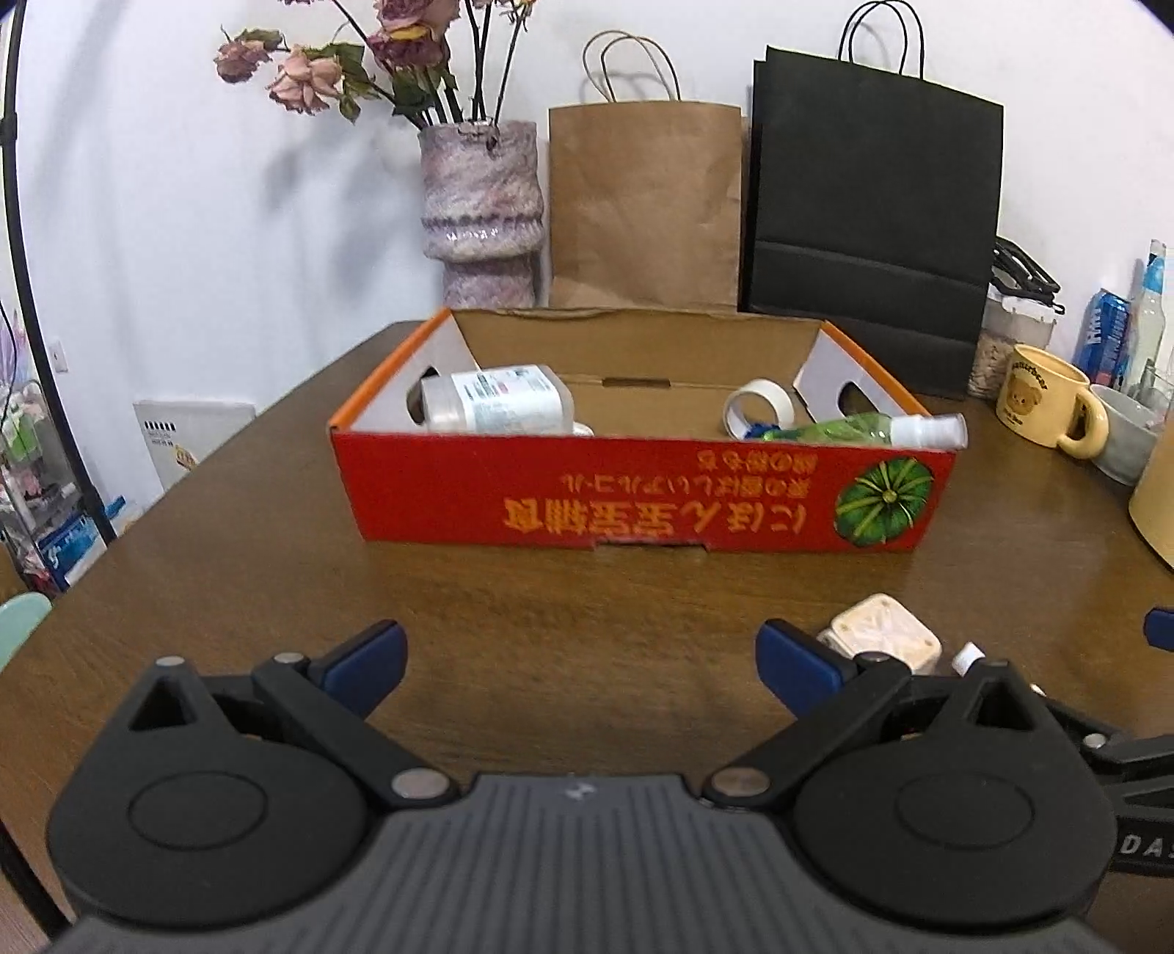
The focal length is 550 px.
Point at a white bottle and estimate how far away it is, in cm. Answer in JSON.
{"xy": [499, 400], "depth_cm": 30.4}
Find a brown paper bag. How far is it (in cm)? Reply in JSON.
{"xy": [646, 205], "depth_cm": 50.4}
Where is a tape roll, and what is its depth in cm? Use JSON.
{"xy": [759, 408], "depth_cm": 36.4}
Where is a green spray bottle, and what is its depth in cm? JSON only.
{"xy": [858, 430], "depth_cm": 27.4}
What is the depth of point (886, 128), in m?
0.37
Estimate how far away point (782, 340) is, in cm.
44.0
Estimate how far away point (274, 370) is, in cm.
79.1
